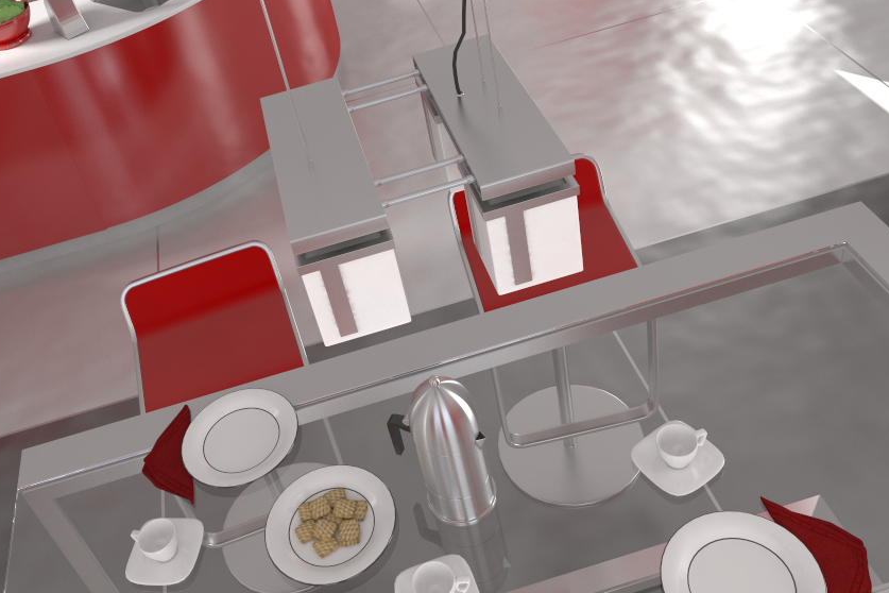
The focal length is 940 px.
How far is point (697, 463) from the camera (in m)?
1.476
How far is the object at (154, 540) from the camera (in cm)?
152.2
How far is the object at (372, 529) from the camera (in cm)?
151.6
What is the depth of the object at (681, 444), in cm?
146.8
